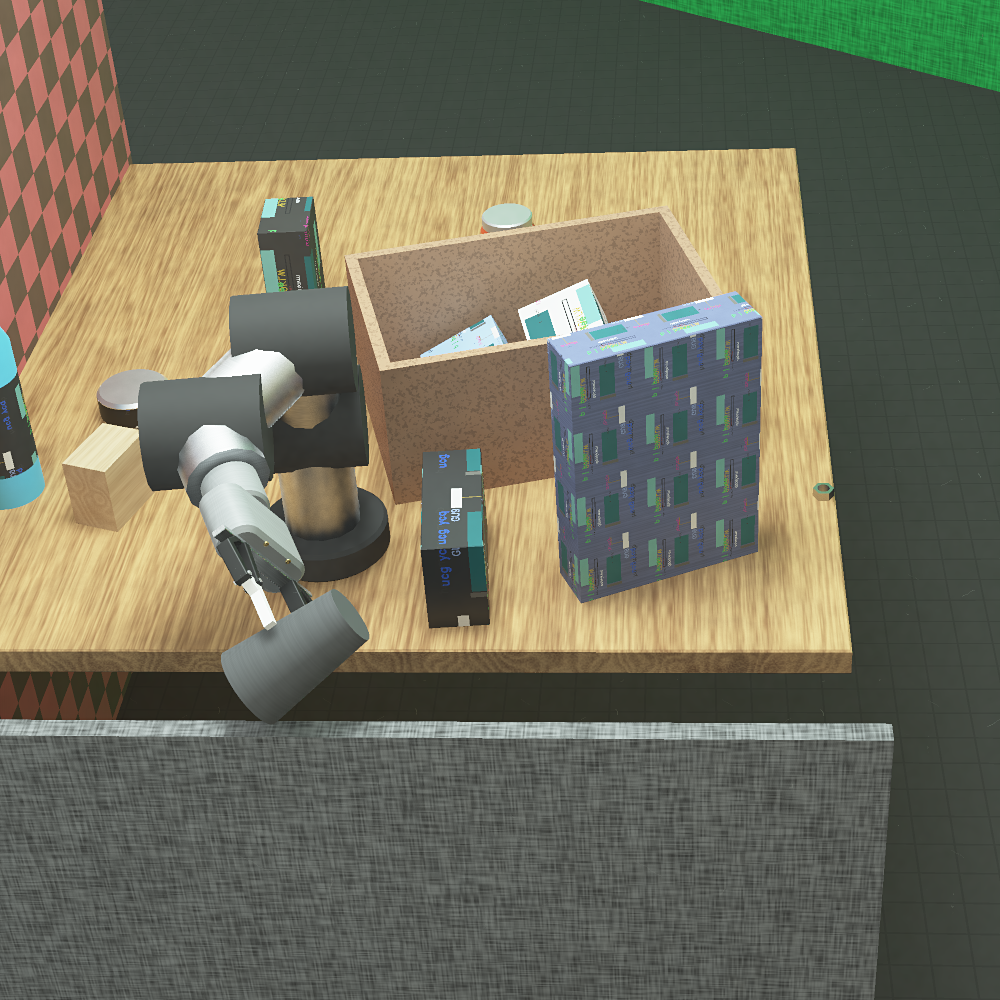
> Give the depth of pixel [474, 859] relative to the camera. Reply in plain English.
That's 5.5 feet.
> Give the depth of pixel [598, 46] relative to the camera. Reply in plain English.
That's 15.0 feet.
> Give the depth of the nut at [823, 491] relative to the camera. Reply in plain English.
That's 6.7 feet.
> Give the depth of the box at [454, 539] relative to the camera. Reply in plain English.
That's 6.1 feet.
> Give the depth of pixel [815, 898] relative to the camera. Reply in plain English.
That's 5.5 feet.
